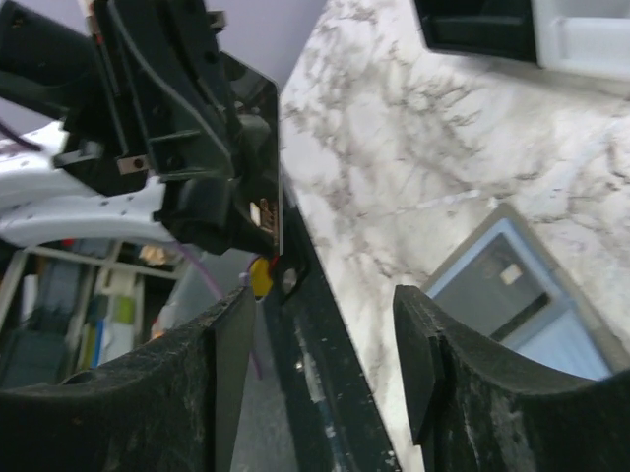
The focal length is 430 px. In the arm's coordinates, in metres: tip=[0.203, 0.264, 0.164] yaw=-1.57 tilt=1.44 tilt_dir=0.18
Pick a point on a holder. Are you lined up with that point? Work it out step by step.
Holder: pixel (554, 329)
Spot straight below the gripper: (545, 343)
Offset right in the image ≈ 0.007 m
Offset up in the image ≈ 0.006 m
Image right, in the arm's axes = (cos(yaw), sin(yaw)) = (cos(-1.57), sin(-1.57)) = (0.001, -1.000)
Image up, in the arm's axes = (-sin(yaw), cos(yaw)) = (1.000, 0.001)
Move = offset right × image right + offset up × image up = 0.007 × (0.001, -1.000) + 0.006 × (1.000, 0.001) = (0.006, -0.007) m
New position = tip + move = (0.203, 0.264) + (0.006, -0.007) = (0.209, 0.257) m
Distance to move = √(0.006² + (-0.007)²) = 0.009 m
Lined up (within 0.02 m)? 0.009 < 0.02, so yes
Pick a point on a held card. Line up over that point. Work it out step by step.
Held card: pixel (261, 147)
Spot straight below the gripper: (545, 343)
Offset right in the image ≈ -0.048 m
Offset up in the image ≈ 0.092 m
Image right, in the arm's axes = (cos(yaw), sin(yaw)) = (cos(-1.57), sin(-1.57)) = (0.001, -1.000)
Image up, in the arm's axes = (-sin(yaw), cos(yaw)) = (1.000, 0.001)
Move = offset right × image right + offset up × image up = -0.048 × (0.001, -1.000) + 0.092 × (1.000, 0.001) = (0.092, 0.048) m
New position = tip + move = (0.203, 0.264) + (0.092, 0.048) = (0.295, 0.312) m
Distance to move = √(0.092² + 0.048²) = 0.104 m
Lined up to begin with (within 0.02 m)? 0.104 ≥ 0.02, so no
